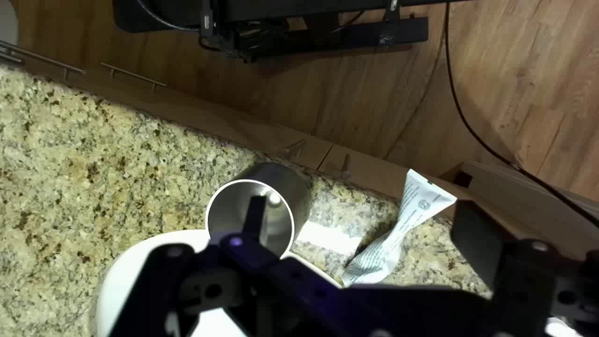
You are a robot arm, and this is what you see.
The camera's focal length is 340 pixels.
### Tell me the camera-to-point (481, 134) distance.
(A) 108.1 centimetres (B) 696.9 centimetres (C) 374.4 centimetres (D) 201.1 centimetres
A

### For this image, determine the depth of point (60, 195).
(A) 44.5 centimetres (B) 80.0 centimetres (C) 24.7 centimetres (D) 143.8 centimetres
A

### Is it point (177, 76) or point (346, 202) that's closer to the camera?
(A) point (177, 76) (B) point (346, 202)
B

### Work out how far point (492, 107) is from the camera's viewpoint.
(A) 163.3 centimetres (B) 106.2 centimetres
B

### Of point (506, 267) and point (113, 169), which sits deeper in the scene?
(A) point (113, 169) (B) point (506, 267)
A

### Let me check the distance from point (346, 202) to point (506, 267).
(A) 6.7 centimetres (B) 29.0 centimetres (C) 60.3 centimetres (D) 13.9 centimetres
B

